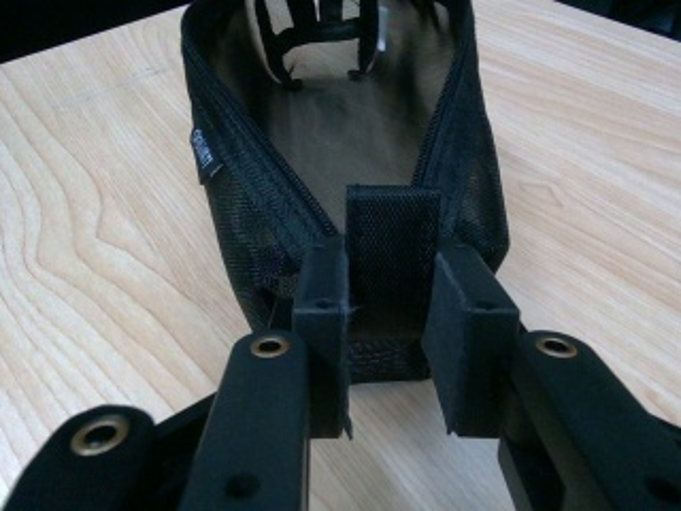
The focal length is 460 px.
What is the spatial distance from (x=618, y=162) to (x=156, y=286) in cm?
21.9

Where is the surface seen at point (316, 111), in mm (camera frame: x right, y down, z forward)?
(-13, -78, 252)

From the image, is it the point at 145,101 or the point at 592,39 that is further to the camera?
the point at 592,39

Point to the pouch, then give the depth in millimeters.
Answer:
(241, 192), 118 millimeters

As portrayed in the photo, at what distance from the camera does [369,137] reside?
237mm

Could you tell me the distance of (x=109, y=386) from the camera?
0.504 ft

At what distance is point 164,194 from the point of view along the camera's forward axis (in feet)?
0.71

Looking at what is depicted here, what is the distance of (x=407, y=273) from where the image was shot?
93 mm

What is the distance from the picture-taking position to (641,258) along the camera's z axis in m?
0.18

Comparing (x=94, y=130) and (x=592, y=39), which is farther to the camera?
(x=592, y=39)

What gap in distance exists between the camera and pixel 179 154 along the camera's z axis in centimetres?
23.6

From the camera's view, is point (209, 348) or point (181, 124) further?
point (181, 124)

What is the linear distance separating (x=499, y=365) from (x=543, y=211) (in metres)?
0.15

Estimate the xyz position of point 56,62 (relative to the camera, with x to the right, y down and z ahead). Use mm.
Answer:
(-189, -128, 304)

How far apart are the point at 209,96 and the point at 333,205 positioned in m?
0.08

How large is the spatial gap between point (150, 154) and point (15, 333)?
0.354 ft

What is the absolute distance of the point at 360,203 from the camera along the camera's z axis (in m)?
0.09

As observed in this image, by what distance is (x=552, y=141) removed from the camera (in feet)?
0.78
